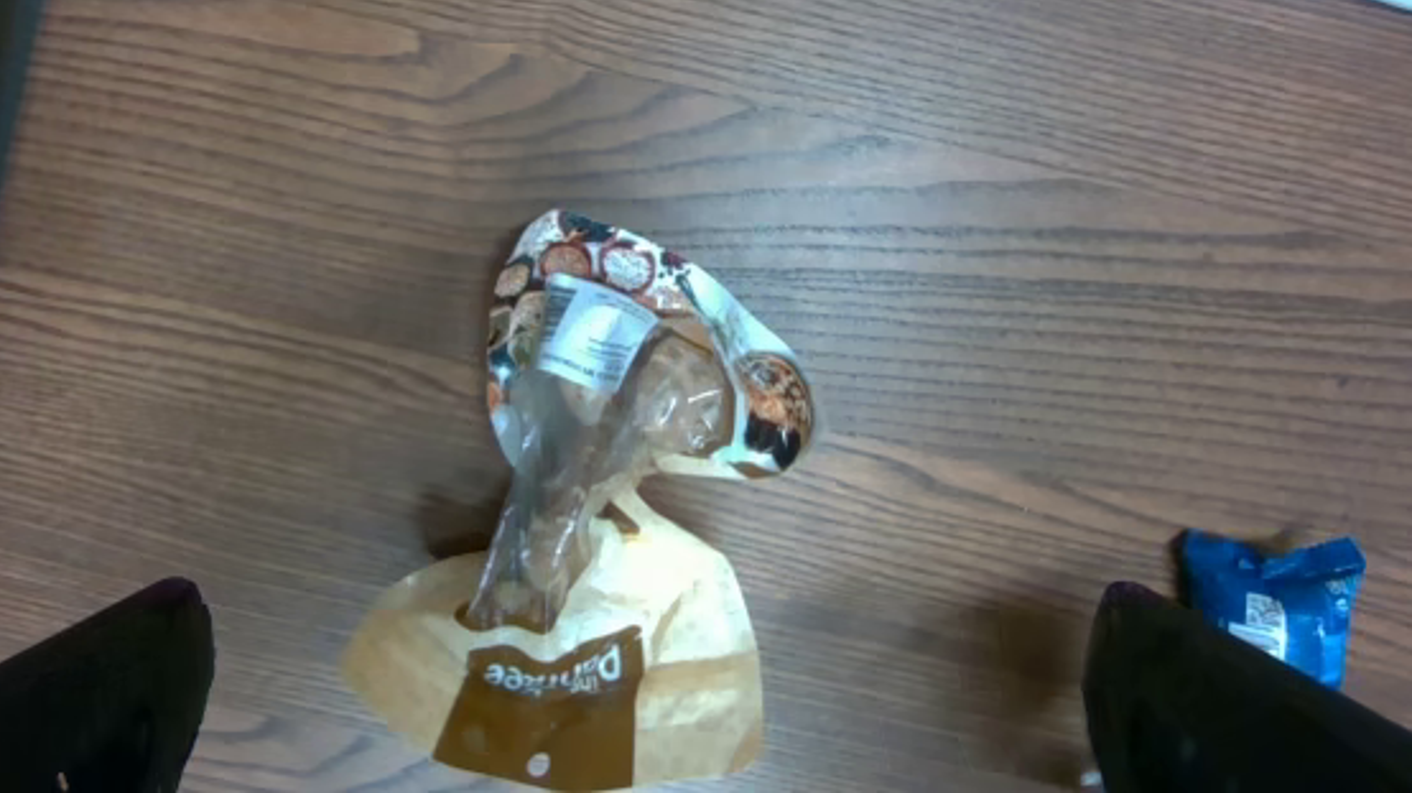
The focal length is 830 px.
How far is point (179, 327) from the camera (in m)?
0.328
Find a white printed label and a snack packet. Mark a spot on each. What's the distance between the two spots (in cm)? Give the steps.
White printed label: pixel (595, 330), depth: about 29.0 cm
Snack packet: pixel (549, 656), depth: about 28.9 cm
Gap across the image: about 11.5 cm
Depth gap = 29.0 - 28.9 = 0.1 cm
Distance = sqrt(gap across the image^2 + depth gap^2) = sqrt(11.5^2 + 0.1^2) = 11.5 cm
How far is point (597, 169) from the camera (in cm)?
32.5
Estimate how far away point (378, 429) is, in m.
0.332
